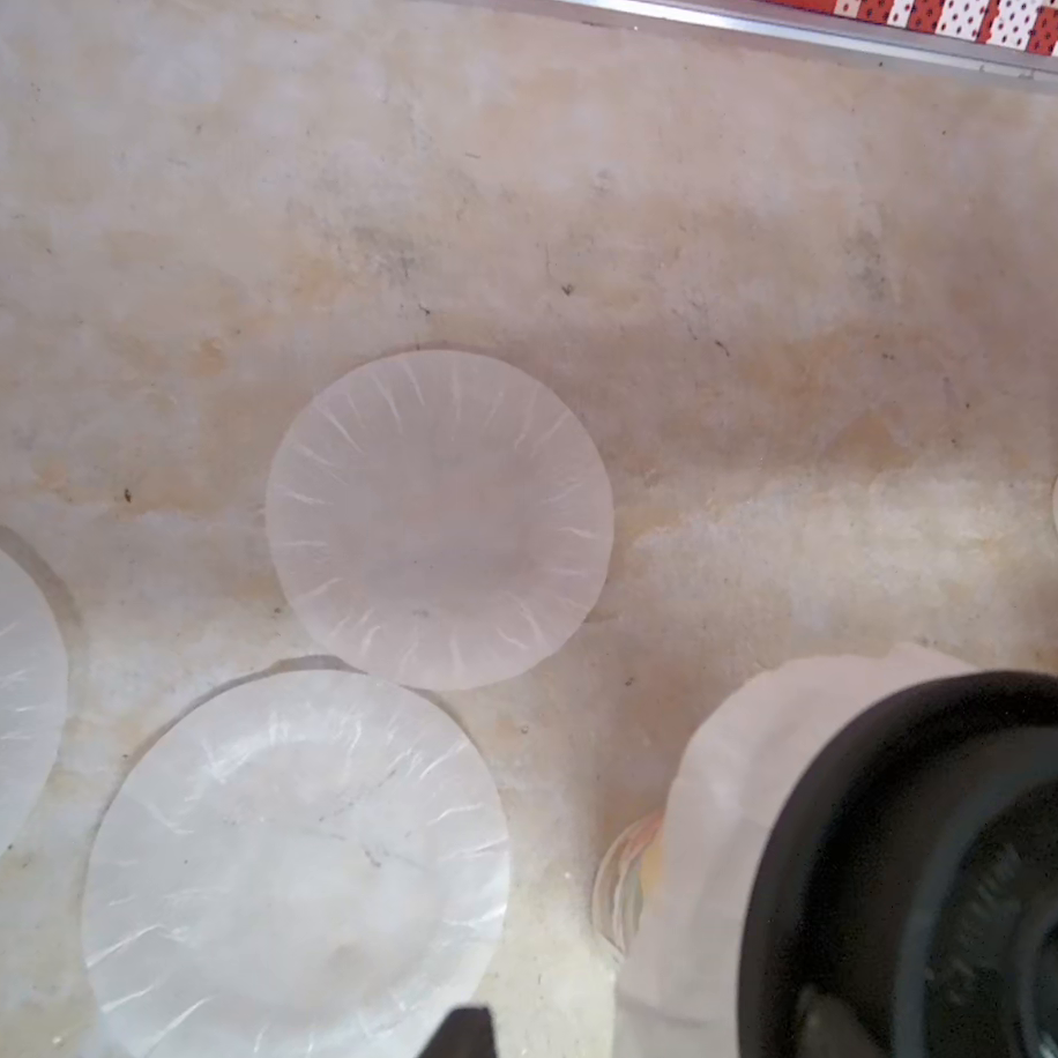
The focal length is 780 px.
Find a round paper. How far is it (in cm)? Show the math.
Location: (438, 489)
Endpoints: (267, 520), (612, 520)
Size in pixels = 612 - 267 = 345 px
Real size ≈ 11.8 cm
Distance = focal length × real size / size in pixels = 780 × 11.8 / 345 = 26.7 cm
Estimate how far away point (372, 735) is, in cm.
25.5
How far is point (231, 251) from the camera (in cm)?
28.7
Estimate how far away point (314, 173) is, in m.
0.303
